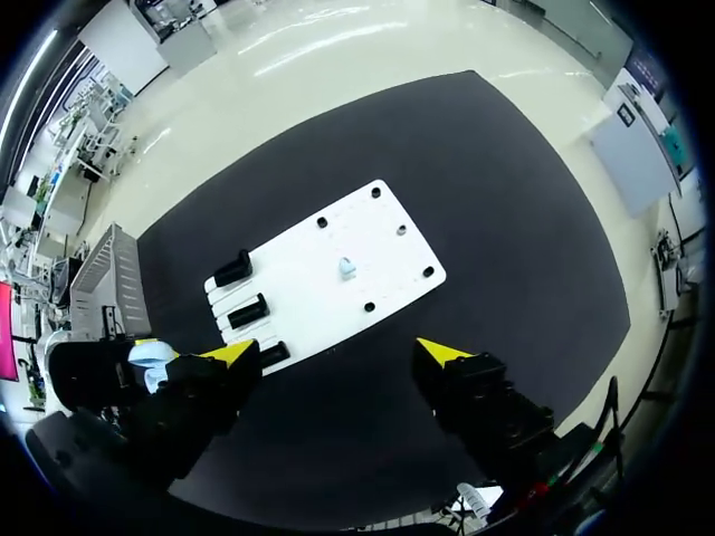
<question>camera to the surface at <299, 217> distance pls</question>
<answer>316 millimetres</answer>
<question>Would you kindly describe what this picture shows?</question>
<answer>A fisheye view of a lab-like room shows two dark grippers with yellow tips over a dark table, where a white board holds several small black parts and a small pale blue object.</answer>
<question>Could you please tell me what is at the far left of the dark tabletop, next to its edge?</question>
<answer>It is a light grey plastic basket or crate with slotted sides.</answer>
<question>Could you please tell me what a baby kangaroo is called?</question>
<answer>A baby kangaroo is called a joey.</answer>
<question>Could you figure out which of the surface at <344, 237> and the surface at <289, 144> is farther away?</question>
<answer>The surface at <289, 144></answer>
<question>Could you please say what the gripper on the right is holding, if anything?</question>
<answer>Nothing that can be seen.</answer>
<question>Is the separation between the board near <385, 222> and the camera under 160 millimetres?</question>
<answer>No</answer>
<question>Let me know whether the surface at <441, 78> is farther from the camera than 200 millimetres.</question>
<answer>Yes</answer>
